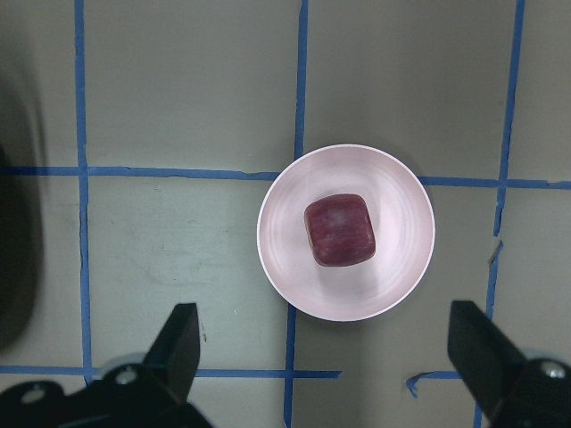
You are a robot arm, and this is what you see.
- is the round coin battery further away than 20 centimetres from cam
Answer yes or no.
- no round coin battery visible
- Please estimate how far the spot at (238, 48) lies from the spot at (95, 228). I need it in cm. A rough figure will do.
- ~25 centimetres
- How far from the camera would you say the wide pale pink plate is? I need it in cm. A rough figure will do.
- ~48 centimetres
